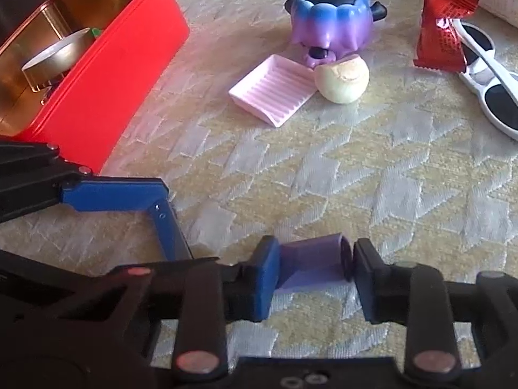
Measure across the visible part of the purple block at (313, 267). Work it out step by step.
True size: about 1.8 cm
Edges: (308, 239), (318, 288)
Apparent size = sqrt((318 - 308)^2 + (288 - 239)^2) = 50 px
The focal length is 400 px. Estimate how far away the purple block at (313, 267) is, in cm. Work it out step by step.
Distance from the camera = focal length * true size / apparent size = 400 * 1.8 / 50 = 14.4 cm
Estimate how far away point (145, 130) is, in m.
0.26
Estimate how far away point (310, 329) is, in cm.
15.5
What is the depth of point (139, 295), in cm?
7.6
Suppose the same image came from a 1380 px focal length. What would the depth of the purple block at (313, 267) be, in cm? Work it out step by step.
Distance from the camera = focal length * true size / apparent size = 1380 * 1.8 / 50 = 49.7 cm
